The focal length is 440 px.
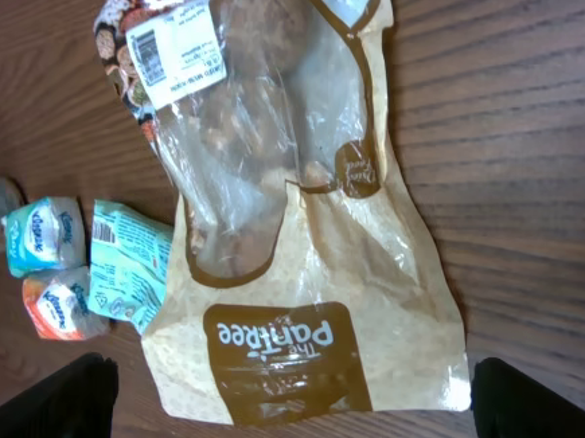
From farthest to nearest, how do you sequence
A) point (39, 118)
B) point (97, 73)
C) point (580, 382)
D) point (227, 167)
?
point (39, 118), point (97, 73), point (227, 167), point (580, 382)

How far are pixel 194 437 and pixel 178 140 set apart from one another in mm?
203

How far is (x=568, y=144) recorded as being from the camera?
5.86 inches

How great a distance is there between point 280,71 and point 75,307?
22.9cm

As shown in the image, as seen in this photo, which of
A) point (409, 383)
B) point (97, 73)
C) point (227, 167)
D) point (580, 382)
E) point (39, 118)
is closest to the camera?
point (580, 382)

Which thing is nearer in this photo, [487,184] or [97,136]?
[487,184]

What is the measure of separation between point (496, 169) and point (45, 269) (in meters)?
0.31

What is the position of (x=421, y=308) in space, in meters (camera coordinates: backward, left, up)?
(-0.171, -0.051, -0.035)

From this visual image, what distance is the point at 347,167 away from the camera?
0.579ft

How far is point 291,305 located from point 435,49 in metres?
0.12

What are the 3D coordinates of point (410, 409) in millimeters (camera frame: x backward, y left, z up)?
(-191, -52, -84)

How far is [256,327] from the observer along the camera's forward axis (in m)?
0.18

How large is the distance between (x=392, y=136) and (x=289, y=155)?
0.04 m

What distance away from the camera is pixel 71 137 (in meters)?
0.33

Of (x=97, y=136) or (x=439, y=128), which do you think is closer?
(x=439, y=128)

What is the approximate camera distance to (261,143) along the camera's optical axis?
7.50 inches

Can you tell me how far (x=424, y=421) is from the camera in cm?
19.5

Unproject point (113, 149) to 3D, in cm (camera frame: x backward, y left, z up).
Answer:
(-30.1, 12.2, 4.8)

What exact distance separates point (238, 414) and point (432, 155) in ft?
0.49

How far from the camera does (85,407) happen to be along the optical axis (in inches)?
3.19

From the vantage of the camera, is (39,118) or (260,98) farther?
(39,118)

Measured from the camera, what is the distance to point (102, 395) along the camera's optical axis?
89mm

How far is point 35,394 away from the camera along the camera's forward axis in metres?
0.07
